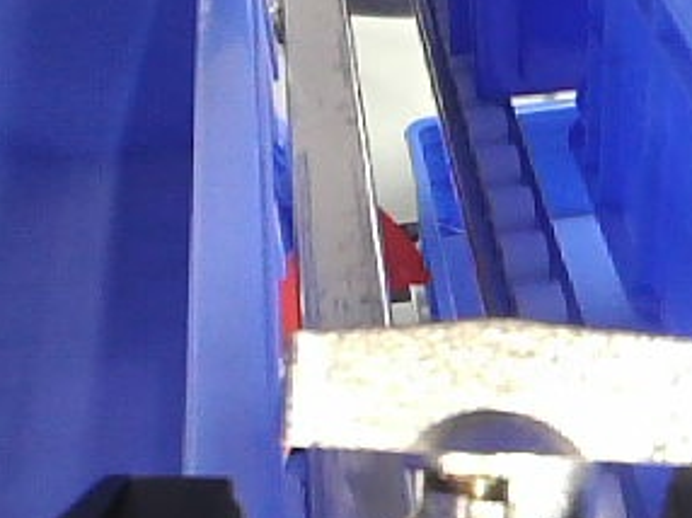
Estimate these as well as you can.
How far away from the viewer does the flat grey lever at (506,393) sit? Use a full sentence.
In camera coordinates, the flat grey lever at (506,393) has a depth of 12.0 centimeters.
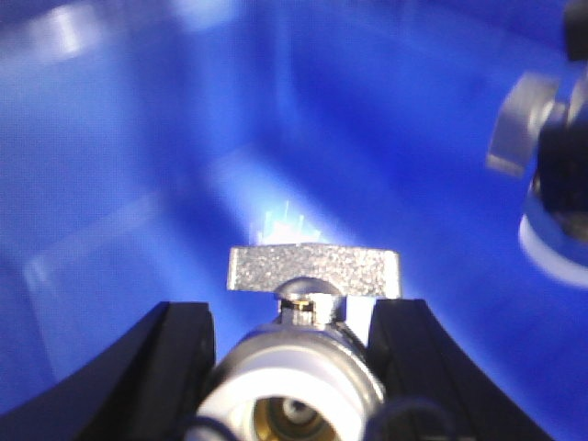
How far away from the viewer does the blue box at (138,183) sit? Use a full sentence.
In camera coordinates, the blue box at (138,183) has a depth of 40.0 centimeters.
